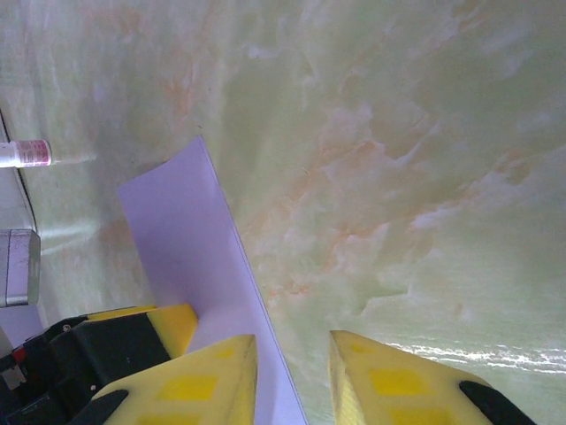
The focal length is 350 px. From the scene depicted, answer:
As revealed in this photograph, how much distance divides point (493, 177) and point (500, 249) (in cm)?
2.4

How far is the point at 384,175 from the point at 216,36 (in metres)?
0.12

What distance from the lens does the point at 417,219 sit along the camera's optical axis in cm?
12.8

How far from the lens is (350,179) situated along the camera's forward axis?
0.14 metres

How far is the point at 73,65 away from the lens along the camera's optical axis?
30.2cm

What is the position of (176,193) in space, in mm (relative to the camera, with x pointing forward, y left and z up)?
(232, 74, 13)

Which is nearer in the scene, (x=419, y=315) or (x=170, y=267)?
(x=419, y=315)

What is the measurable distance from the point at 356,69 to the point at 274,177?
63 mm

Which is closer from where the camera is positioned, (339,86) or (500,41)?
(500,41)

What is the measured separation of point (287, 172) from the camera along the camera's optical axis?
165 mm

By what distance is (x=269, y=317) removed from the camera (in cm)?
19.5

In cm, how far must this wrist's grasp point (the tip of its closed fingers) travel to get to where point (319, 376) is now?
9.9

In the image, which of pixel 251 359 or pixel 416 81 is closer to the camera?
pixel 251 359

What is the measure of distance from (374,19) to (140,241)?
239 mm

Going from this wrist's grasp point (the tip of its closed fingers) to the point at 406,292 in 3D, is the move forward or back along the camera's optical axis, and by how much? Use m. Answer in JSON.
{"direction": "forward", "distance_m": 0.044}

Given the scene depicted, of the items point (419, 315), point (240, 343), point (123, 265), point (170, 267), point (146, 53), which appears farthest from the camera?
point (123, 265)

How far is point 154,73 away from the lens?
0.731 feet

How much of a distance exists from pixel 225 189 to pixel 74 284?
1.130 feet

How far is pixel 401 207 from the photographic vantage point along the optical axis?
0.431 ft

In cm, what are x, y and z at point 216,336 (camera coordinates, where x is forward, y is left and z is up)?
(23.5, 4.7, -8.4)

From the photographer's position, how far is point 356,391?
0.06 meters

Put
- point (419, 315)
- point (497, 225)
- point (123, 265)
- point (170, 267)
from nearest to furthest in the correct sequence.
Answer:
point (497, 225)
point (419, 315)
point (170, 267)
point (123, 265)

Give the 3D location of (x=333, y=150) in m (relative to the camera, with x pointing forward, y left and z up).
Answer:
(0.146, -0.021, 0.026)

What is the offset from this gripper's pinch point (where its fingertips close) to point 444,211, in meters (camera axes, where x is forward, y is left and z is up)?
(0.029, -0.055, 0.037)

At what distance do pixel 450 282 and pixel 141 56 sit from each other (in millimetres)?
229

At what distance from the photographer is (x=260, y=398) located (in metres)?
0.22

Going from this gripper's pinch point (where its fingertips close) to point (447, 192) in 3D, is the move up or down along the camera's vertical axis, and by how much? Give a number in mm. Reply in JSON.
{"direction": "up", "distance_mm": 44}
